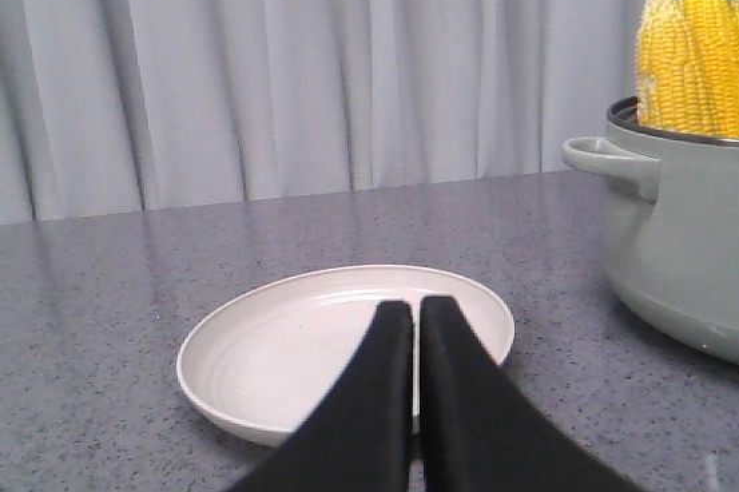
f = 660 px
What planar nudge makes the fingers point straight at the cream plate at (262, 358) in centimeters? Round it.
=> 9 cm left / 18 cm down.
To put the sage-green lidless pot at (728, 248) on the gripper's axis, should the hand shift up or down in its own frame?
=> Down.
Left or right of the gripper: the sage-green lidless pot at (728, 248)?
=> Right.
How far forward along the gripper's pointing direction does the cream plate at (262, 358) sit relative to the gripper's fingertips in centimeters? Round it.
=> ~23 cm.
